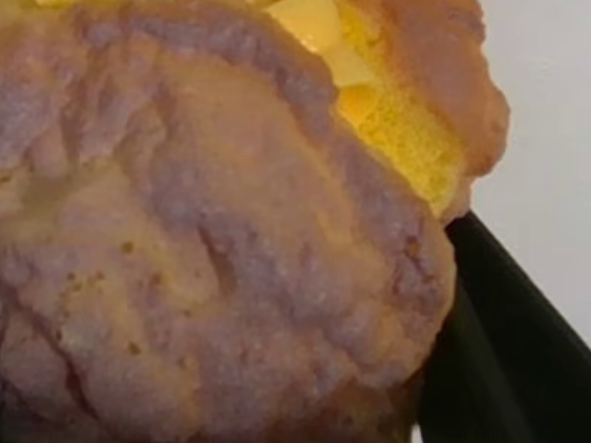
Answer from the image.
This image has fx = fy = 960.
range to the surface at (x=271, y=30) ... 9.6 centimeters
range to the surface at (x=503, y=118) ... 11.2 centimeters
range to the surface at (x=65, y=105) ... 9.2 centimeters
